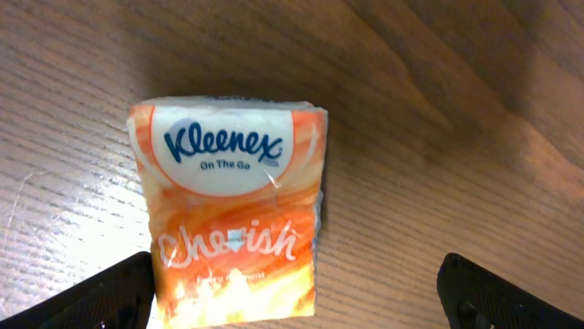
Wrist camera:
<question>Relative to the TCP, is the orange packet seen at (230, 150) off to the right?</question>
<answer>no</answer>
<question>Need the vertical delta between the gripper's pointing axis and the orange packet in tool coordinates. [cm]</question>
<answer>up 4.3cm</answer>
